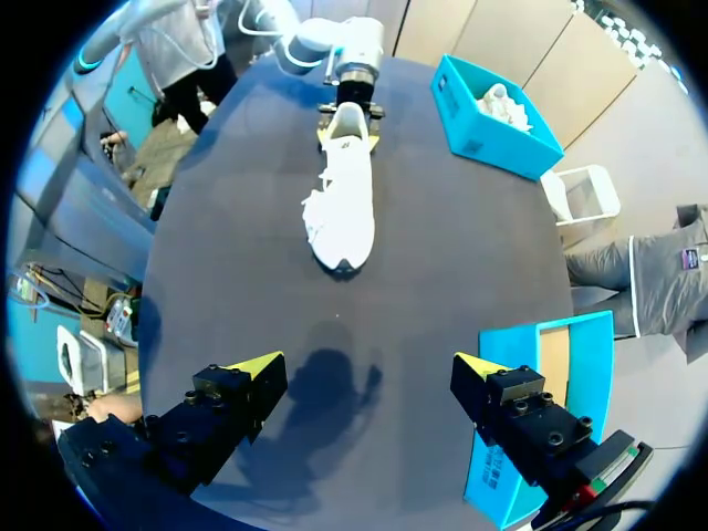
Query: Which is the more distant of the spot at pixel (x=270, y=454) and the spot at pixel (x=302, y=89)?
(A) the spot at pixel (x=302, y=89)
(B) the spot at pixel (x=270, y=454)
Result: (A)
Query: Which is the more distant of the spot at pixel (x=435, y=218) and the spot at pixel (x=199, y=320)?
(A) the spot at pixel (x=435, y=218)
(B) the spot at pixel (x=199, y=320)
Result: (A)
Query: Which is the more distant of the spot at pixel (x=343, y=443) and the spot at pixel (x=248, y=204)?
(A) the spot at pixel (x=248, y=204)
(B) the spot at pixel (x=343, y=443)
Result: (A)
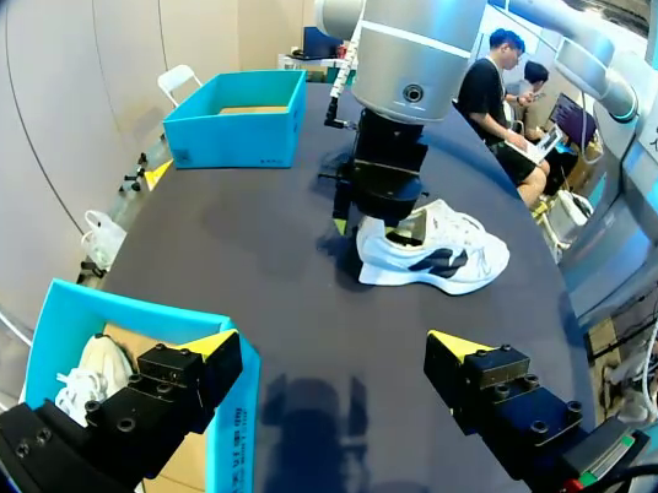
Query: Which is the more distant of the spot at pixel (x=257, y=399) and the spot at pixel (x=462, y=162)?
(A) the spot at pixel (x=462, y=162)
(B) the spot at pixel (x=257, y=399)
Result: (A)
Query: Which is the more distant of the spot at pixel (x=421, y=400) and the spot at pixel (x=247, y=69)?
(A) the spot at pixel (x=421, y=400)
(B) the spot at pixel (x=247, y=69)
Result: (B)
Query: Which is the more distant of the spot at pixel (x=208, y=119) and the spot at pixel (x=140, y=184)?
(A) the spot at pixel (x=208, y=119)
(B) the spot at pixel (x=140, y=184)
Result: (B)
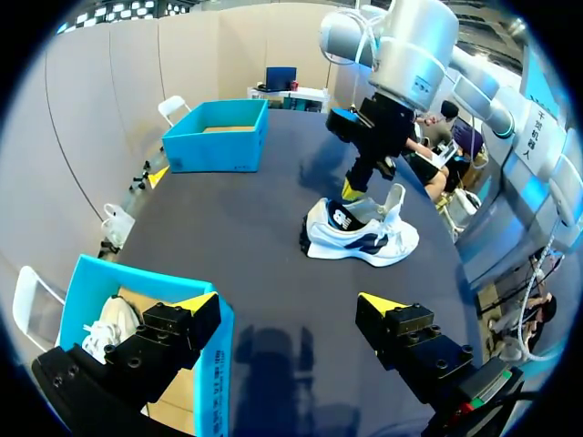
Query: Which is the more distant of the spot at pixel (x=344, y=254) and the spot at pixel (x=293, y=104)?
(A) the spot at pixel (x=293, y=104)
(B) the spot at pixel (x=344, y=254)
Result: (A)
Query: Which is the more distant of the spot at pixel (x=214, y=169) and the spot at pixel (x=178, y=327)?
(A) the spot at pixel (x=214, y=169)
(B) the spot at pixel (x=178, y=327)
Result: (A)
Query: Which is the more distant of the spot at pixel (x=391, y=220) and the spot at pixel (x=199, y=112)?
(A) the spot at pixel (x=391, y=220)
(B) the spot at pixel (x=199, y=112)
Result: (B)
